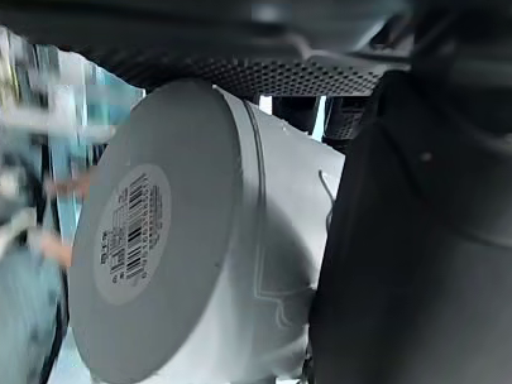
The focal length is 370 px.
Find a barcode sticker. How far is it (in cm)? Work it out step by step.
Position in the image: (134, 224)
Opposite edges: (113, 303), (152, 165)
Span in the image = √((152 − 113)² + (303 − 165)²) = 143 px
Actual span ≈ 3.3 cm
Depth = focal length × actual span ÷ span in the image = 370 × 3.3 ÷ 143 = 8.5 cm
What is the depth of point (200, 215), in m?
0.073
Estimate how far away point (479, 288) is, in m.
0.048
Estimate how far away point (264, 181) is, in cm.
7.1
